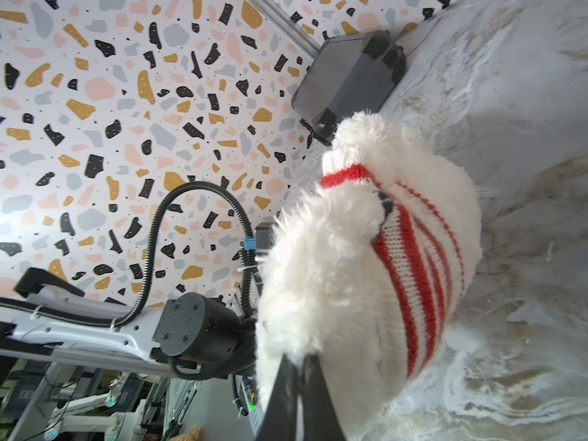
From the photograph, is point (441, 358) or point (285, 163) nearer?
point (441, 358)

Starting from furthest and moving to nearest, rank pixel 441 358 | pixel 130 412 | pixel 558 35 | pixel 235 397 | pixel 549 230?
pixel 130 412 > pixel 235 397 > pixel 558 35 > pixel 441 358 > pixel 549 230

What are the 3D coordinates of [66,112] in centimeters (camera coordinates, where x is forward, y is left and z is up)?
(61.6, 55.4, 24.7)

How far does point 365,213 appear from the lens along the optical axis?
106 mm

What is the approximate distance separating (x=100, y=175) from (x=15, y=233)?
0.220m

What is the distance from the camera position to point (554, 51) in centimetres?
27.6

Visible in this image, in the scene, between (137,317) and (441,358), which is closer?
(441,358)

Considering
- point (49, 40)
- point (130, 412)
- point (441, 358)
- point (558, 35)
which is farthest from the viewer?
point (130, 412)

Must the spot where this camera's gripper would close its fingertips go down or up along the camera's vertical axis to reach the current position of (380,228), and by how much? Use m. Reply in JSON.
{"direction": "up", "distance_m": 0.046}

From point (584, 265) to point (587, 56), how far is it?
21.0 cm

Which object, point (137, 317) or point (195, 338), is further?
point (137, 317)

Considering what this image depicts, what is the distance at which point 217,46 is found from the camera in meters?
0.704

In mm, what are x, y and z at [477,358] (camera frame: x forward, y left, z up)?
(231, -173, -122)

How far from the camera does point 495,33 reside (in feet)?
1.159

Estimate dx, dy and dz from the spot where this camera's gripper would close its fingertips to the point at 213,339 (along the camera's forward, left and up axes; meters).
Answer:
(0.153, 0.080, -0.061)

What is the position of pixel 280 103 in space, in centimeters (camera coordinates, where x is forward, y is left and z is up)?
(79.1, 4.1, 35.2)

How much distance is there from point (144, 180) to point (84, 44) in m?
0.322

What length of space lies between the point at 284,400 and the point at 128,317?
1.119ft

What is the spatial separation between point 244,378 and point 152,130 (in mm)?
635

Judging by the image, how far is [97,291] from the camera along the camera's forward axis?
2.250 feet

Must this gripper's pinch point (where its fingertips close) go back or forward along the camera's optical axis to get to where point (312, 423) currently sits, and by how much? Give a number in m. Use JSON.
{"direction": "back", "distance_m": 0.033}

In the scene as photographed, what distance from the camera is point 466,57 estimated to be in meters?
0.381

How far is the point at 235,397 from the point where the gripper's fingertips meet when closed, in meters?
0.559

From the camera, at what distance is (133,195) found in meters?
0.689

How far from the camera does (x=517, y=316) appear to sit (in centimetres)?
21.8

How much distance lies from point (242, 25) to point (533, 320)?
2.846 ft

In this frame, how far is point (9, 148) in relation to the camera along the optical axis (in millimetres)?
588
